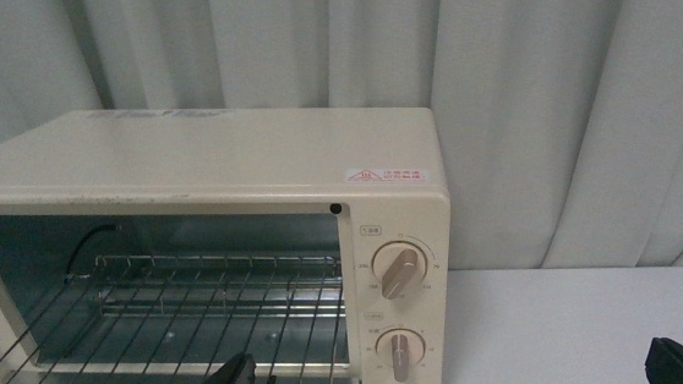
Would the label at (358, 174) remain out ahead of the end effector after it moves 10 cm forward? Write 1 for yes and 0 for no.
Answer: 1
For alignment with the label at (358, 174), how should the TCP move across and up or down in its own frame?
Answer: left by 3.2 cm, down by 5.1 cm
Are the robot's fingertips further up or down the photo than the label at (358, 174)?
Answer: down
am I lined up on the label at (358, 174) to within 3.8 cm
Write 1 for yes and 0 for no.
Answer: 0
